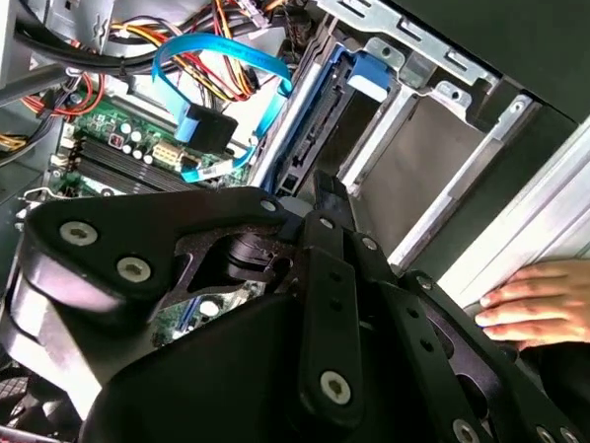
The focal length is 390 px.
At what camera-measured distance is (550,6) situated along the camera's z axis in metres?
0.139

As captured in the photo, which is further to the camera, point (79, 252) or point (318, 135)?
point (318, 135)

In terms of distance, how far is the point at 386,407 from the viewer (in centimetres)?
7.5

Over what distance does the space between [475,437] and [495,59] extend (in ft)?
0.447

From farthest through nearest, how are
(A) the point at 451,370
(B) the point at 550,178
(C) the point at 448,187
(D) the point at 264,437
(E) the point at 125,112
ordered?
(B) the point at 550,178 > (E) the point at 125,112 > (C) the point at 448,187 > (A) the point at 451,370 > (D) the point at 264,437

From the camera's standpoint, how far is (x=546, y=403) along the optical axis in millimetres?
89

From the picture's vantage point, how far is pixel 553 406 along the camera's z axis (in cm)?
8.9

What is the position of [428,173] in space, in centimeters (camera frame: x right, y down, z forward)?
(8.5, -3.1, 24.8)

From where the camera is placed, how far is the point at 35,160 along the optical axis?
1.150ft

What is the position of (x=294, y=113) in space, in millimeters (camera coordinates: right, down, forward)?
(0, -51, 185)

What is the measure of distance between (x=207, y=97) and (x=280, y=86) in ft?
0.273

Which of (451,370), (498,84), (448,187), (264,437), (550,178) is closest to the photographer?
(264,437)

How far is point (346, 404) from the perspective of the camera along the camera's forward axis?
63 millimetres

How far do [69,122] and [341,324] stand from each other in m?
0.322

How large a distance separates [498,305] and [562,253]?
3.32 inches

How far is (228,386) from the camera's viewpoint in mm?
65

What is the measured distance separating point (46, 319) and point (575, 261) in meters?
0.468

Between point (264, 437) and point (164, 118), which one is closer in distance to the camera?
point (264, 437)

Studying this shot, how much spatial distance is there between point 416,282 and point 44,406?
13.98 inches

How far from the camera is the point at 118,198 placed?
85 mm

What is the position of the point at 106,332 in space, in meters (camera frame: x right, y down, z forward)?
(-0.034, 0.020, 0.071)

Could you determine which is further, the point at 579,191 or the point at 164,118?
the point at 579,191

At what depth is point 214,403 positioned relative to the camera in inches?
2.42
